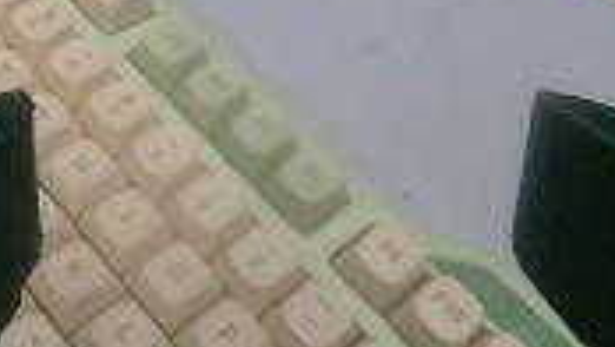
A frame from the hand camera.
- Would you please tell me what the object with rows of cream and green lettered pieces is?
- A computer keyboard
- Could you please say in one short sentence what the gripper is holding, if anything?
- The gripper doesn't appear to be holding anything.
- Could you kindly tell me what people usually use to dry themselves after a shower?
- A towel
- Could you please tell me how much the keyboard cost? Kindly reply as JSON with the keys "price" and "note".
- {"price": null, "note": "The price can't be told from the photo."}
- Pick the nearer of the keyboard at x=5, y=51 and the spot at x=337, y=118. Answer in JSON.
- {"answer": "keyboard at x=5, y=51"}
